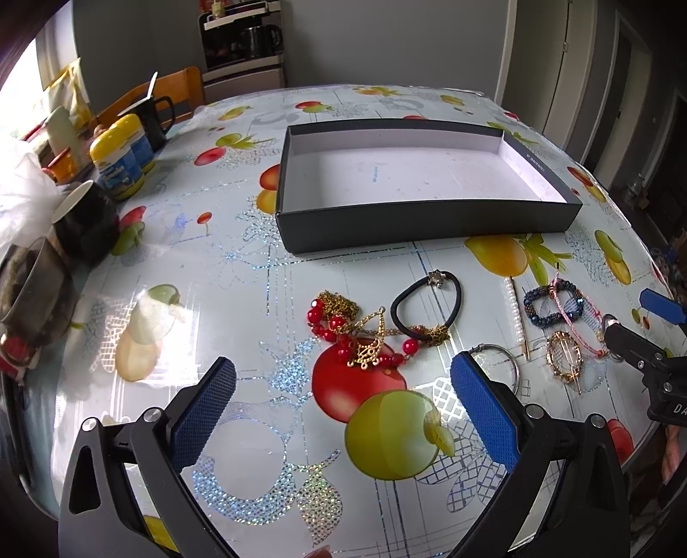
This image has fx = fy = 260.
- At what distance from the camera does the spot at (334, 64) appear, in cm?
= 101.6
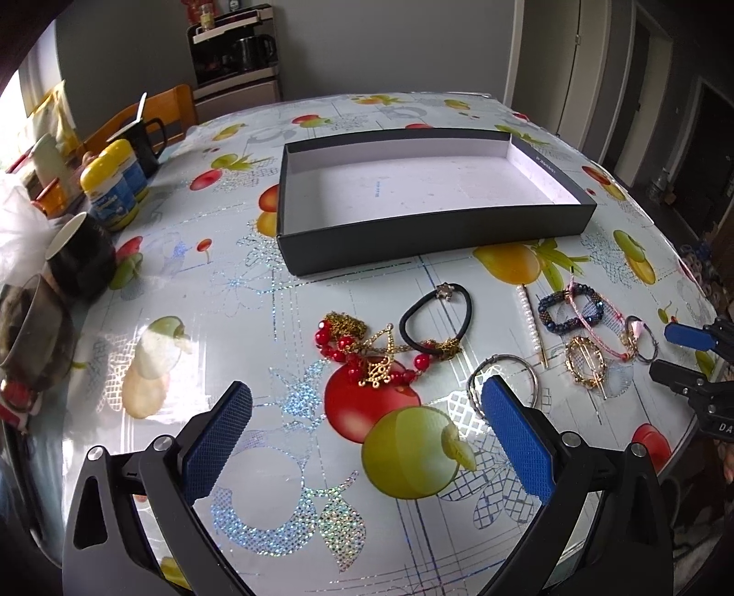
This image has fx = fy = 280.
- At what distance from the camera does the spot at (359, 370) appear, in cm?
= 15.5
